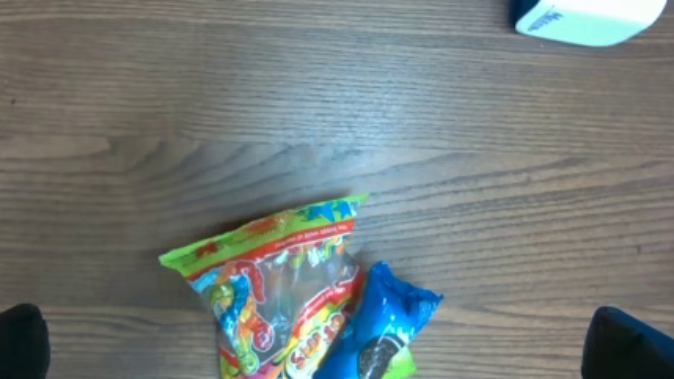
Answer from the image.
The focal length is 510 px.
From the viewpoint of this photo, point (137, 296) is 0.372 meters away.
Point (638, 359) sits 0.075 meters from the camera.
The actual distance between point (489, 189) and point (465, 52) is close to 0.110 meters.
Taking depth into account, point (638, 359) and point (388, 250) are 0.328 meters apart.
